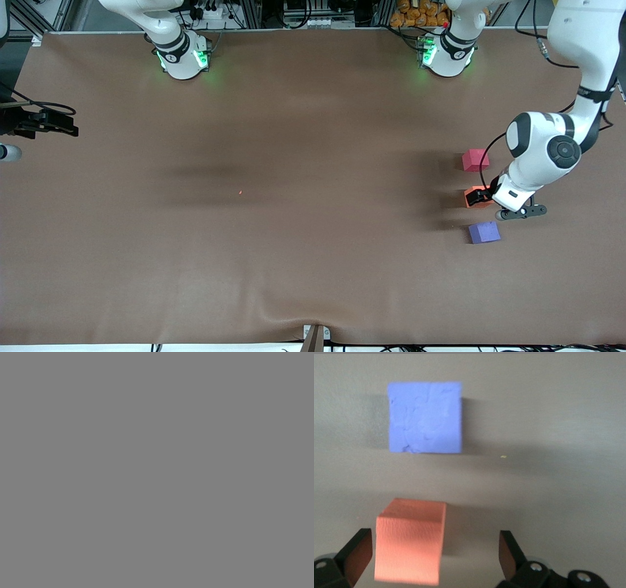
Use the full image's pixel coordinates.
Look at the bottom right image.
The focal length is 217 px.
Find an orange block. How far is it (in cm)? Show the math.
Position in the image: (410, 548)
Edge pixels: (375, 538), (443, 544)
Size in pixels = √((443 - 375)² + (544 - 538)²) = 68 px
Real size ≈ 6.0 cm
Distance from the camera = focal length × real size / size in pixels = 217 × 6.0 / 68 = 19.1 cm
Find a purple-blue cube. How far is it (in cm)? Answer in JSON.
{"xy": [426, 417], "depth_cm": 18.3}
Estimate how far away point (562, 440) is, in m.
0.239
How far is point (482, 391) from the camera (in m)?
0.233
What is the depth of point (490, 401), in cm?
23.4
